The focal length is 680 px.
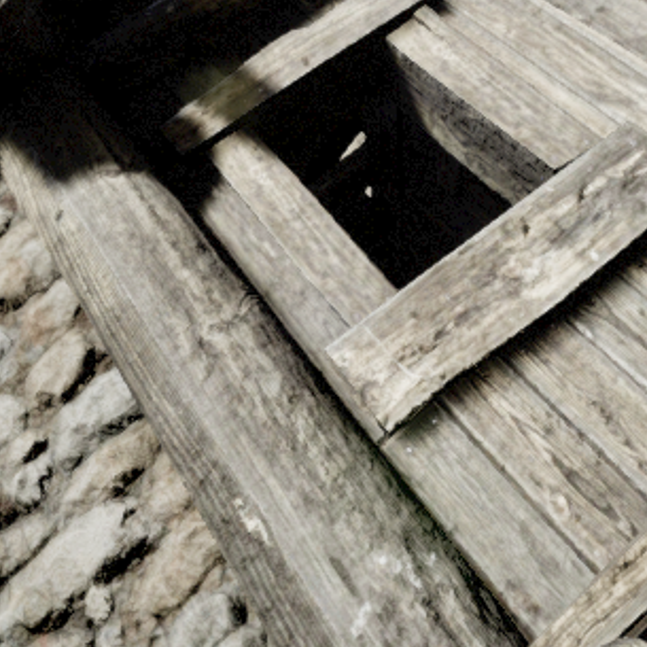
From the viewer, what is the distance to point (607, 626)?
6.18 feet

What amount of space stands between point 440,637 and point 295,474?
0.49m

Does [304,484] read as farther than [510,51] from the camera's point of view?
No

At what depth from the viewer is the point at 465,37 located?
8.86ft

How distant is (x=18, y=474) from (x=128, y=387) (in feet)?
1.38

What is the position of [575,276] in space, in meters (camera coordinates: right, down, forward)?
(0.79, -0.17, 2.24)

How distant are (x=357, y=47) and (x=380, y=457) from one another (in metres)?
1.66

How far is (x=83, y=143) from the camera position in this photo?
243 centimetres

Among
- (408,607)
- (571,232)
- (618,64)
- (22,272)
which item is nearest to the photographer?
(408,607)

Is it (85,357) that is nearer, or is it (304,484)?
(304,484)

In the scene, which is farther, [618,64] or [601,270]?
[618,64]

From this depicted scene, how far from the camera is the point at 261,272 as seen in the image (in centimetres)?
248

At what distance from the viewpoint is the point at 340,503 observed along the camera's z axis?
1923mm

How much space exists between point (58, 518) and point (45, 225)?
99 cm

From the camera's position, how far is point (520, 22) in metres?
2.74

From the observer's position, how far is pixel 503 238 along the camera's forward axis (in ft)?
7.58

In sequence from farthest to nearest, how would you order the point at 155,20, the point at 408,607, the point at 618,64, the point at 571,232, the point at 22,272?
1. the point at 155,20
2. the point at 618,64
3. the point at 22,272
4. the point at 571,232
5. the point at 408,607

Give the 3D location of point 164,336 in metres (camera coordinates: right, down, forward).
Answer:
(-0.50, 0.03, 2.13)

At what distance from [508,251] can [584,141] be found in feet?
1.87

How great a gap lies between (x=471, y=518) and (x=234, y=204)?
4.43 ft

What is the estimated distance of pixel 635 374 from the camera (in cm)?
222

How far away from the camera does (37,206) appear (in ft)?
7.98

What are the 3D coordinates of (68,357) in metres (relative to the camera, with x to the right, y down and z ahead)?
(-0.87, 0.10, 2.30)
